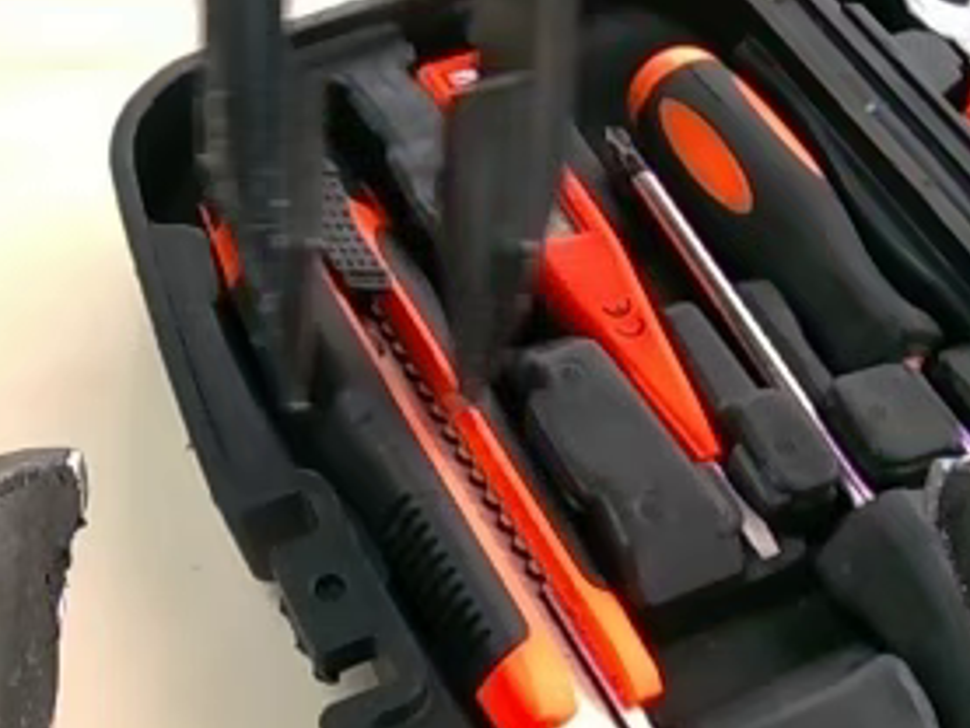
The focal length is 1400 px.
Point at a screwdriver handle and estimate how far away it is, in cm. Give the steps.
Position in the image: (765, 208)
Edge pixels: (720, 257), (824, 180)
Span in pixels = sqrt((824 - 720)^2 + (257 - 180)^2) = 129 px
Real span: about 2.3 cm
Depth = focal length * real span / span in pixels = 1400 * 2.3 / 129 = 25.0 cm
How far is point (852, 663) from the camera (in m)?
0.21
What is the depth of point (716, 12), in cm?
28.9
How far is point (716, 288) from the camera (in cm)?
25.1
